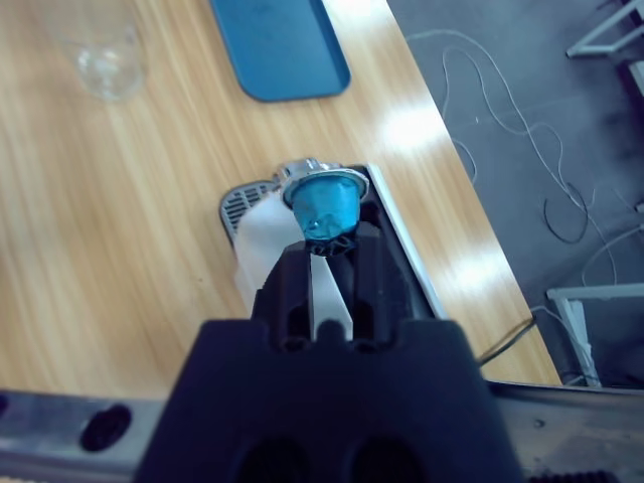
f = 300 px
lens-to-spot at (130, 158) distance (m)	0.3
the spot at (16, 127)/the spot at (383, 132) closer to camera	spot at (16, 127)
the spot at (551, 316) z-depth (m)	1.6
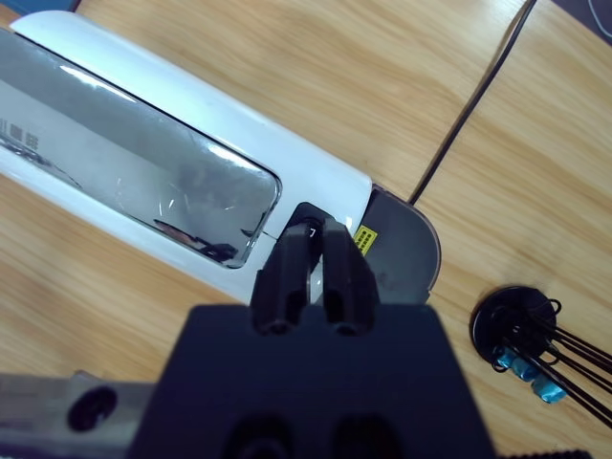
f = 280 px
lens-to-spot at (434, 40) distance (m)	0.3
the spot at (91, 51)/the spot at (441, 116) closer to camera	spot at (91, 51)
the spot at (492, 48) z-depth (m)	0.3
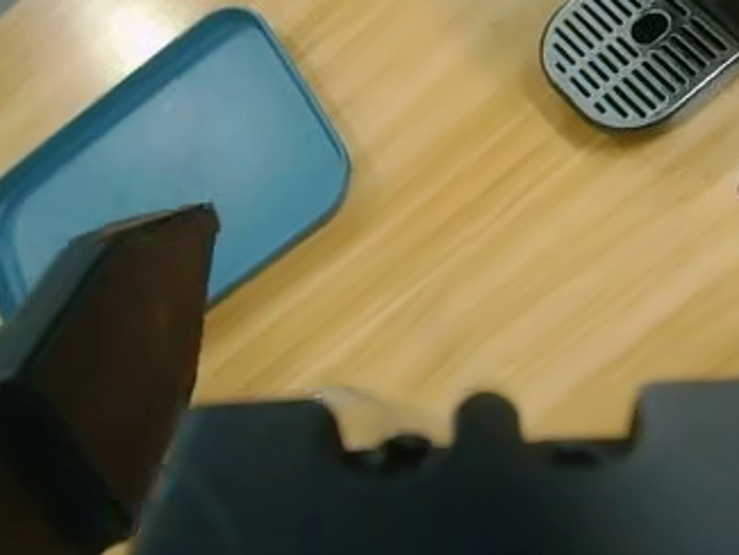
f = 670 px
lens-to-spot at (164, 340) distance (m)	0.1
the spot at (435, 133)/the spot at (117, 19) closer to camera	spot at (435, 133)
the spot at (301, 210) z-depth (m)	0.4
